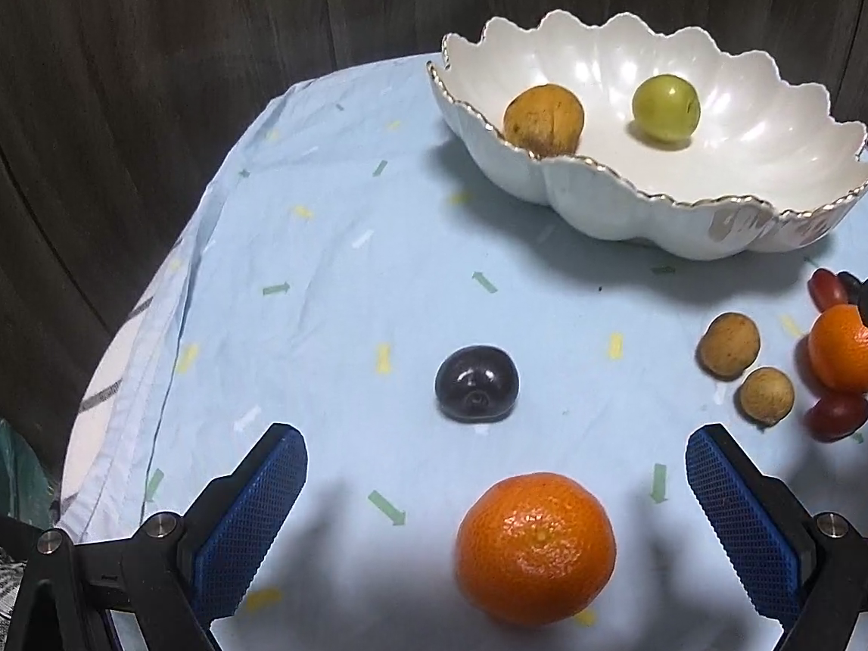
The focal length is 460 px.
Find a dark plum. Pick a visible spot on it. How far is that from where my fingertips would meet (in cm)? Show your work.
Where the fingertips would meet: at (495, 415), depth ~ 13.1 cm
Dark plum: at (478, 380), depth ~ 15.7 cm
Forward = object depth - fingertip depth = 15.7 - 13.1 = 2.6 cm
Right of the fingertips ~ -0.6 cm
Down from the fingertips ~ -0.6 cm
Distance = sqrt(forward**2 + right**2 + down**2) = sqrt(2.6**2 + (-0.6)**2 + (-0.6)**2) = 2.7 cm
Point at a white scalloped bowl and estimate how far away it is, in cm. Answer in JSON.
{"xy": [768, 171], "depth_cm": 27.9}
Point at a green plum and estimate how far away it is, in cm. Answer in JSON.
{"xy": [663, 103], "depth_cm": 27.3}
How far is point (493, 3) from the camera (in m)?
0.52
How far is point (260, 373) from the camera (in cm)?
17.6
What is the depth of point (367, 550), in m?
0.13
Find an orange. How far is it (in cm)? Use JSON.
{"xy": [537, 540], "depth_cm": 10.5}
